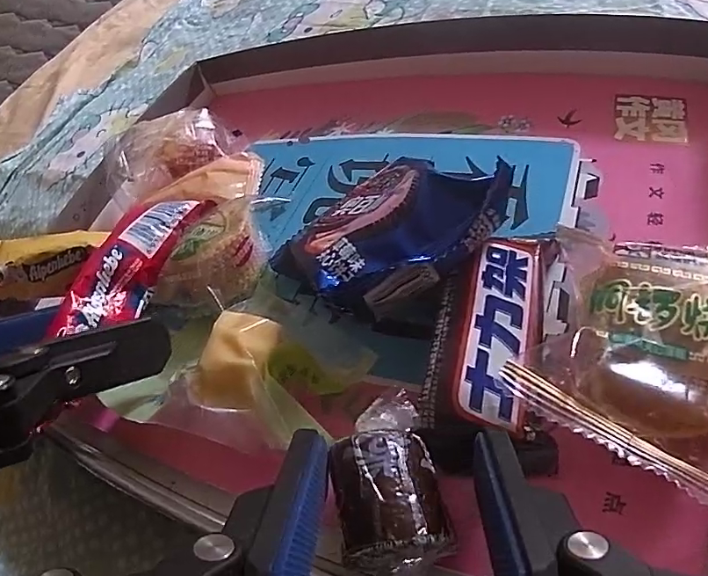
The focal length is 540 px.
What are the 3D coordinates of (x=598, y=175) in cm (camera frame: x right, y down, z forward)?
(8.7, -4.1, 17.8)

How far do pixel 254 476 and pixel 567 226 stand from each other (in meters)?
0.13

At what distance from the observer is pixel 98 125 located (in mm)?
379

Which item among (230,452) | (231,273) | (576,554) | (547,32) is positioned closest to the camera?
(576,554)

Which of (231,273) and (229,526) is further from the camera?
(231,273)

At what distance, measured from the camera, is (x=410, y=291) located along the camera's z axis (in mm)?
148

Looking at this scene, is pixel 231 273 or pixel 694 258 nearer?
pixel 694 258

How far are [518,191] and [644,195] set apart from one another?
4.6 cm

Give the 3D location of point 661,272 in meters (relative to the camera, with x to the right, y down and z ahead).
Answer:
(0.075, -0.004, 0.116)

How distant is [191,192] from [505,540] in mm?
198

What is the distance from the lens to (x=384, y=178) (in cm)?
15.8

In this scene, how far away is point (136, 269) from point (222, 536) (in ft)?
0.45

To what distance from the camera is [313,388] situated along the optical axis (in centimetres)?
15.0

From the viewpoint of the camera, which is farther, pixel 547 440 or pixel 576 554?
pixel 547 440

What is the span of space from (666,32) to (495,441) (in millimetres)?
189

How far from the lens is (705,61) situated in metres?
0.18

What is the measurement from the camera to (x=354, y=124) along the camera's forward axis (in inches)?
9.80

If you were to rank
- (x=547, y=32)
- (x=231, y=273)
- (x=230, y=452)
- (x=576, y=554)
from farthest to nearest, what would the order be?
(x=547, y=32), (x=231, y=273), (x=230, y=452), (x=576, y=554)

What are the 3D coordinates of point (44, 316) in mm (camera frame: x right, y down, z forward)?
(-117, 9, 179)

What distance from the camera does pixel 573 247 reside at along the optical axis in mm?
147

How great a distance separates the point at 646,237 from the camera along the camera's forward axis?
155 mm

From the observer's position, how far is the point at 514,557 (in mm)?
72

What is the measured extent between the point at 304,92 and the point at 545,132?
14.1 cm
